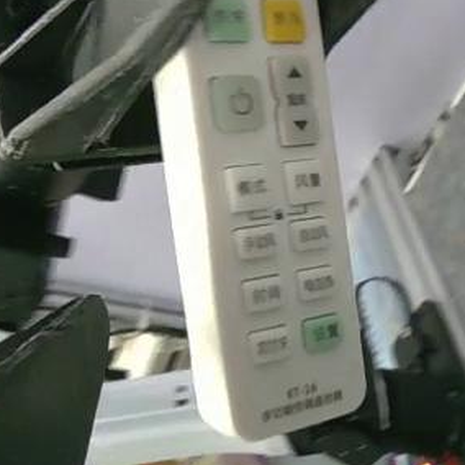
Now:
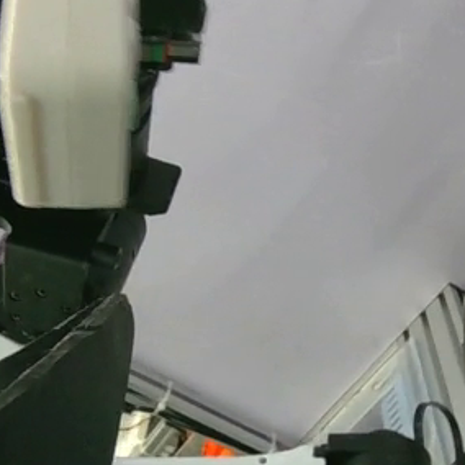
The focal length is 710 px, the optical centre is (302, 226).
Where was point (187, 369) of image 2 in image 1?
[162, 284]
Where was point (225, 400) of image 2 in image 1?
hidden
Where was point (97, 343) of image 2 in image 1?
on the gripper
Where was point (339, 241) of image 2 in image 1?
hidden
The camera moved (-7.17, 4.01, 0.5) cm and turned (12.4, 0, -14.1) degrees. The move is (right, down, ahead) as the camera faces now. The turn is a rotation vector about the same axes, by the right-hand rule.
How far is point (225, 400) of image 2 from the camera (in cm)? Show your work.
Same point in image 1: hidden, so can't triangulate
Depth by eye ≈ 83.5 cm
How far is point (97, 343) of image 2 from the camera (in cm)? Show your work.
Same point in image 1: it moves with the camera, so can't triangulate
Depth by eye ≈ 12.4 cm
